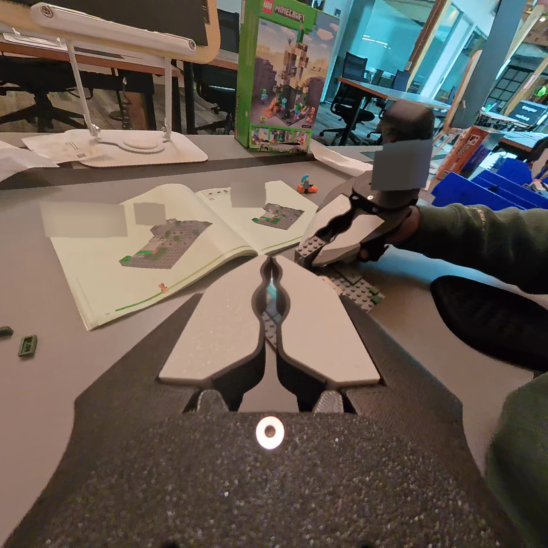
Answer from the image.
| the open instruction booklet seen at column 148, row 252 camera range | 11 in |
| pixel column 469, row 508 vs the white lamp stand seen at column 133, row 148 farther | The white lamp stand seen at column 133, row 148 |
| distance camera to pixel column 371, row 78 | 185 in |
| range offset pixel column 324, row 137 behind pixel column 100, row 130 | 128 in |
| farther target (pixel column 350, row 9, pixel column 438, row 334) | Pixel column 350, row 9 |
| distance from camera to pixel column 379, row 30 | 182 in |
